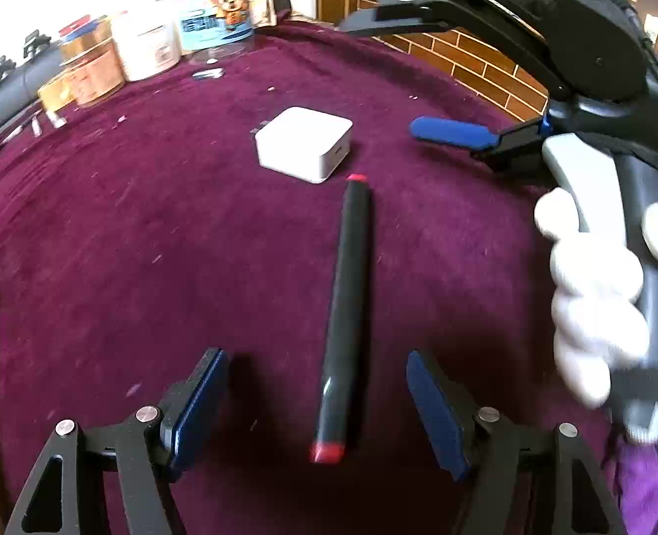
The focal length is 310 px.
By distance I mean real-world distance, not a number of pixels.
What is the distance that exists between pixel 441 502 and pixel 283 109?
0.942 ft

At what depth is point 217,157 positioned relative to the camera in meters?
0.198

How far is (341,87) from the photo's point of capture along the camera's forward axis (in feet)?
0.855

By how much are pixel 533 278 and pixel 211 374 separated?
0.585ft

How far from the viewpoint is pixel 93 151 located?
212 millimetres

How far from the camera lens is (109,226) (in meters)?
0.163

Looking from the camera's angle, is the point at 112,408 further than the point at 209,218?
No

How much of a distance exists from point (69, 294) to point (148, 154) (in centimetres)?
12.9

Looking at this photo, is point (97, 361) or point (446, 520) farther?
point (97, 361)

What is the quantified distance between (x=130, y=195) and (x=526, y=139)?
10.05 inches

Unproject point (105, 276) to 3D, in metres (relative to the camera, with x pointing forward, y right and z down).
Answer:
(0.143, -0.130, 0.005)

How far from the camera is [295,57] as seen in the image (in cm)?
29.7

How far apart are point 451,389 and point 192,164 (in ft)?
0.680

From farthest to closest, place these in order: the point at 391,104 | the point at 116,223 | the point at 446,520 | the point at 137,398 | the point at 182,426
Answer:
1. the point at 391,104
2. the point at 116,223
3. the point at 137,398
4. the point at 446,520
5. the point at 182,426

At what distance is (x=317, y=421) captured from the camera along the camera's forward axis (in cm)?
11.2

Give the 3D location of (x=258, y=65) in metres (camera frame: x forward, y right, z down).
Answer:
(0.291, -0.079, -0.236)

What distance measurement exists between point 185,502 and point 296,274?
12.0 centimetres

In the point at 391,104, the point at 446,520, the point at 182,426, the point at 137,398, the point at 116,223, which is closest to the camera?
the point at 182,426

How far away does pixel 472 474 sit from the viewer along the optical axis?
0.184ft

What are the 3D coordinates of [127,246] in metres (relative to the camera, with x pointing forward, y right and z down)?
(0.155, -0.121, -0.013)

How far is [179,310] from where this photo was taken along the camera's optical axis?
13.5cm

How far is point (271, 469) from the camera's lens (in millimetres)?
100

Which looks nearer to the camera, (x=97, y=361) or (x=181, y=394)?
(x=181, y=394)
